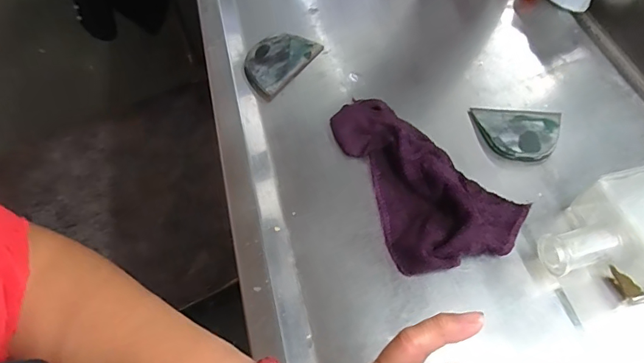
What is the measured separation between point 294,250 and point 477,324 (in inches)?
6.64

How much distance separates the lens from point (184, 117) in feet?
3.916

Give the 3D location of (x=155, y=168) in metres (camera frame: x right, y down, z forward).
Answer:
(-0.403, -0.032, 1.088)

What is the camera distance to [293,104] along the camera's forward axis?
17.43 inches

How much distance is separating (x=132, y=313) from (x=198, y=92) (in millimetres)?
1030

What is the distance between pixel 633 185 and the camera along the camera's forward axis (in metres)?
0.342

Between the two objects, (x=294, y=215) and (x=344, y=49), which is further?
(x=344, y=49)

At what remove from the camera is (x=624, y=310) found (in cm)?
35.0

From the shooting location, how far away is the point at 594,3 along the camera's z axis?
553mm

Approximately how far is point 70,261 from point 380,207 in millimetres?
231

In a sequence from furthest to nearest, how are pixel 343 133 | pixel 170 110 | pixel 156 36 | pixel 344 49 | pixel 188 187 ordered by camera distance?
pixel 156 36 > pixel 170 110 > pixel 188 187 > pixel 344 49 > pixel 343 133

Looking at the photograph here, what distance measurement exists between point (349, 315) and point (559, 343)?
6.06 inches

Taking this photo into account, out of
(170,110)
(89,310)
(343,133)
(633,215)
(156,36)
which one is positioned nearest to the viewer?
(89,310)

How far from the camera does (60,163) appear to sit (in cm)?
111.0

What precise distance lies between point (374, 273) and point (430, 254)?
0.045 m

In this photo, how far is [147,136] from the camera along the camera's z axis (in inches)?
47.04

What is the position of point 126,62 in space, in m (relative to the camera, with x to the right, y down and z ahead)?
(-0.617, -0.375, 1.415)

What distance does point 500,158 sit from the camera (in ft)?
1.368

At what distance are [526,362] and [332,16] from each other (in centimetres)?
40.5

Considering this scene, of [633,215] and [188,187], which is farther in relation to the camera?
[188,187]

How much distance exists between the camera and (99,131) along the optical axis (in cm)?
119.8

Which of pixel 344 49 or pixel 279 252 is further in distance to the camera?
pixel 344 49

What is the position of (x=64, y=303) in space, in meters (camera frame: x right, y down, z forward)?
(-0.146, 0.069, 0.254)
